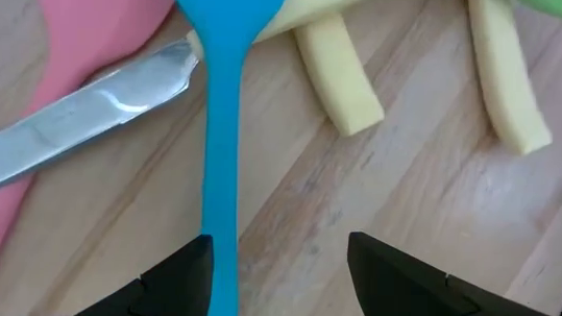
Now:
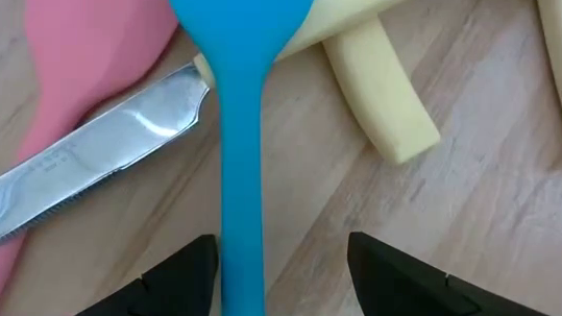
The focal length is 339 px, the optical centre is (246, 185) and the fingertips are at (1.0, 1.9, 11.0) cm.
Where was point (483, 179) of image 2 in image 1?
[420, 155]
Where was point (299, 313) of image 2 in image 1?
[263, 259]
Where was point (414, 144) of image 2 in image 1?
[363, 120]
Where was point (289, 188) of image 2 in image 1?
[260, 152]
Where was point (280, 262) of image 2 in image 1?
[249, 216]
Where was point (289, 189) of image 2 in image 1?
[260, 153]
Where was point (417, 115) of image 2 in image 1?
[367, 96]
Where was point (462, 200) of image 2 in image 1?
[402, 171]
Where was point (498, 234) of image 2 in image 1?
[430, 201]
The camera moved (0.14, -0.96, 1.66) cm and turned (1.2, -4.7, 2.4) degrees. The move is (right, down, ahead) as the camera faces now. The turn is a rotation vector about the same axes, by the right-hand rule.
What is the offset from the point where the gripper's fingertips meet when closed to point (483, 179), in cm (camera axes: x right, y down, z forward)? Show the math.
Match in image 1: (420, 155)
Lens distortion: small
With the camera's turn undone = (420, 155) rotated by (-1.2, 4.7, -2.4) degrees = (455, 153)
Disparity in x = 455 − 483 = -28 px
Pixels from centre = 455 − 246 = 209 px
Depth = (focal length × move right − pixels from centre × move ahead) / disparity = (339 × 0.14 − 209 × 1.66) / (-28) = (47.46 − 346.94) / (-28) = -299.48 / (-28) = 10.7 cm
Right of the camera = (x − centre x) × depth / focal length = (483 − 246) × 10.7 / 339 = 7.5 cm
Down from the camera = (y − centre y) × depth / focal length = (179 − 185) × 10.7 / 339 = -0.2 cm
From the fingertips = (right, down, depth) − fingertips = (7.5, -0.2, 10.7) − (1.0, 1.9, 11.0) = (6.5, -2.1, -0.3) cm
Is that point where the fingertips would close? no
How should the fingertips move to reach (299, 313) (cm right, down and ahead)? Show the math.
Match in image 1: (263, 259)
Lens distortion: small
With the camera's turn undone = (263, 259) rotated by (-1.2, 4.7, -2.4) degrees = (294, 266)
Disparity in y = 266 − 313 = -47 px
Pixels from centre = 266 − 185 = 81 px
Depth = (focal length × move down − pixels from centre × move ahead) / disparity = (339 × (-0.96) − 81 × 1.66) / (-47) = (-325.44 − 134.46) / (-47) = -459.9 / (-47) = 9.8 cm
Right of the camera = (x − centre x) × depth / focal length = (299 − 246) × 9.8 / 339 = 1.5 cm
Down from the camera = (y − centre y) × depth / focal length = (313 − 185) × 9.8 / 339 = 3.7 cm
From the fingertips = (right, down, depth) − fingertips = (1.5, 3.7, 9.8) − (1.0, 1.9, 11.0) = (0.5, 1.8, -1.2) cm
Is that point where the fingertips would close? maybe
